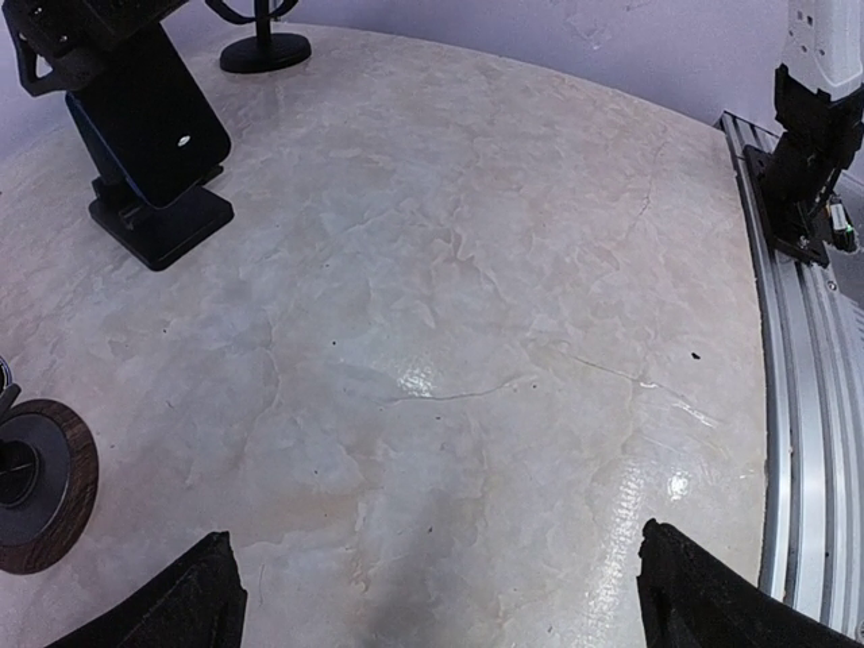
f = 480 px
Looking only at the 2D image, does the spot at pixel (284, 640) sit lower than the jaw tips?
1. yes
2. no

1

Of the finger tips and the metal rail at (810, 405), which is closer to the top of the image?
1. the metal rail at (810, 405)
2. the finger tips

1

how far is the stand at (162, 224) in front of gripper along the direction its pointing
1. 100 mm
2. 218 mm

2

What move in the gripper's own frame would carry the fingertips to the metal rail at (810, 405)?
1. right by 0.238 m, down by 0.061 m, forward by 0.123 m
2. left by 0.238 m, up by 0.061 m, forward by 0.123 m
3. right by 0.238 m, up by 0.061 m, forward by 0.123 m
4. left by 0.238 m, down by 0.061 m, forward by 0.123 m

1

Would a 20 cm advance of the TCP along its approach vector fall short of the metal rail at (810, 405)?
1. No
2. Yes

1

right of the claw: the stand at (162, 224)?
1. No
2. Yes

1

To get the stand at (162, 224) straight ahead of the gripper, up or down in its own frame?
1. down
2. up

2

